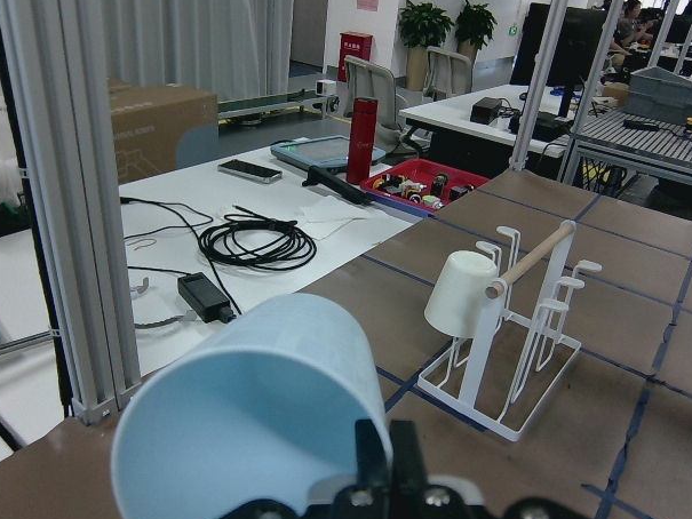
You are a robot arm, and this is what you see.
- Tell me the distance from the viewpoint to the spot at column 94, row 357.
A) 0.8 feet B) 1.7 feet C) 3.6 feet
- B)
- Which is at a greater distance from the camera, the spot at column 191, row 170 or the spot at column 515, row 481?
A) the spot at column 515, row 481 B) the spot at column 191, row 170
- B)
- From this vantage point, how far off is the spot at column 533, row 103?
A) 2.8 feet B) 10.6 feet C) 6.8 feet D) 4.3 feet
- D)
